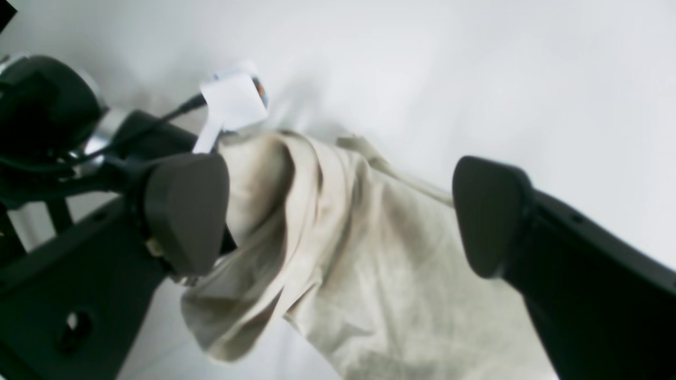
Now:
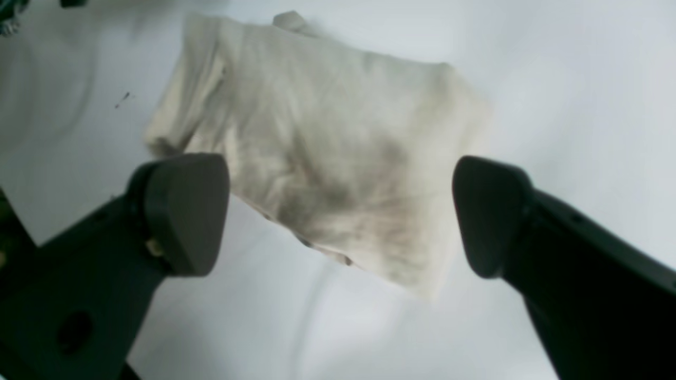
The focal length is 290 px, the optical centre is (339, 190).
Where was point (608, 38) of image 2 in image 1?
[604, 133]
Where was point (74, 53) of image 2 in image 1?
[87, 71]
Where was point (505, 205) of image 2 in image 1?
on the gripper
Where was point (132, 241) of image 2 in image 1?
on the gripper
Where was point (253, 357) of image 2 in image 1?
out of view
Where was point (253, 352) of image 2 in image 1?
out of view
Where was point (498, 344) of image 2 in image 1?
out of view
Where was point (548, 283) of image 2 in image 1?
on the gripper
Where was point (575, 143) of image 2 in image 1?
hidden
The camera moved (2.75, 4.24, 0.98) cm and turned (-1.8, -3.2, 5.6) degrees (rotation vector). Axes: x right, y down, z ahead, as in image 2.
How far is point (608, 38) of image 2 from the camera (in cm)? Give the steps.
Same point in image 1: (604, 133)
Lens distortion: small
With the camera's turn undone = (604, 133) rotated by (1.8, 3.2, -5.6) degrees = (630, 92)
Shift in y = 92 - 38 = 54 px
Pixels from centre = 92 - 190 = -98 px
Depth = (focal length * move down - pixels from centre * move ahead) / shift = (290 * 4.24 - (-98) * 0.98) / 54 = (1229.6 - (-96.04)) / 54 = 1325.64 / 54 = 24.5 cm
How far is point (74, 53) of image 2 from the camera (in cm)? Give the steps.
Same point in image 1: (87, 71)
Lens distortion: small
With the camera's turn undone = (87, 71) rotated by (1.8, 3.2, -5.6) degrees = (101, 90)
Shift in y = 90 - 53 = 37 px
Pixels from centre = 90 - 190 = -100 px
Depth = (focal length * move down - pixels from centre * move ahead) / shift = (290 * 4.24 - (-100) * 0.98) / 37 = (1229.6 - (-98)) / 37 = 1327.6 / 37 = 35.9 cm
